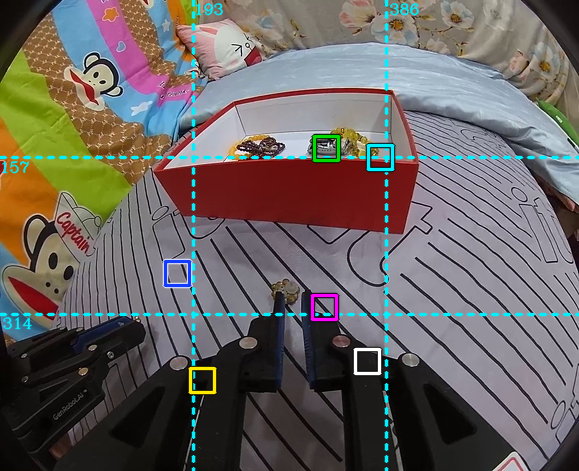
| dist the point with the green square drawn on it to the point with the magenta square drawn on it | 18.1 cm |
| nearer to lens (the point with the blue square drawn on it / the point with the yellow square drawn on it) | the point with the yellow square drawn on it |
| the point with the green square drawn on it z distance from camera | 24.0 cm |
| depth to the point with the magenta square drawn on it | 14.5 cm |
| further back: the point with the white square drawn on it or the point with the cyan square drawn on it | the point with the cyan square drawn on it |
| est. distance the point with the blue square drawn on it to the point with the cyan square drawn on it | 24.6 cm |
